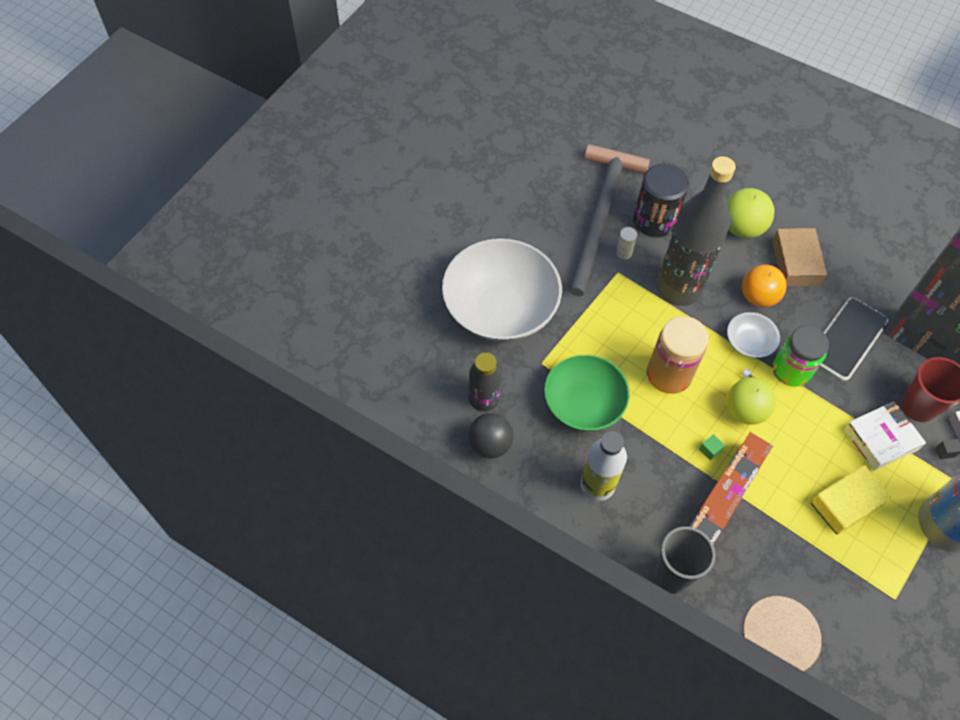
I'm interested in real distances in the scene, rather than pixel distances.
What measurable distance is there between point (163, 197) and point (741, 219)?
120.2 centimetres

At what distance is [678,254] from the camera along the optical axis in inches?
57.05

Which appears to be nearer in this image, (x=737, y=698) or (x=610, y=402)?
(x=737, y=698)

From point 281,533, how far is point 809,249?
961 millimetres

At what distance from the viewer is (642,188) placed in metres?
1.548

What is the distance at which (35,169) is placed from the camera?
6.768 feet

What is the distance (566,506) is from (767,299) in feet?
1.538

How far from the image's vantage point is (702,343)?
137.3cm

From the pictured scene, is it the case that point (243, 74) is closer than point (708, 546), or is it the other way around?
point (708, 546)

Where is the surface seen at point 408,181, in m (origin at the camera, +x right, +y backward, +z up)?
(-0.125, -1.665, 0.311)

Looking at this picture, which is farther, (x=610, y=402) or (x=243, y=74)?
(x=243, y=74)

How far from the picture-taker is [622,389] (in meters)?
1.448

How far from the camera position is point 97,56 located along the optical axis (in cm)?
222.7

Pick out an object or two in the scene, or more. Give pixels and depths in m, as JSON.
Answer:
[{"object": "bowl", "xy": [587, 392], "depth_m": 1.465}, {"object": "cup", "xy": [684, 559], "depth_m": 1.324}]

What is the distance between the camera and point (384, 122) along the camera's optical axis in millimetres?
1730

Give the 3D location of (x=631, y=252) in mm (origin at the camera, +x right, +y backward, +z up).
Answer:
(251, -1584, 178)

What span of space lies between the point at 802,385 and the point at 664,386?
0.719 feet

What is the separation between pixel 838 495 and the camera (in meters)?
1.357
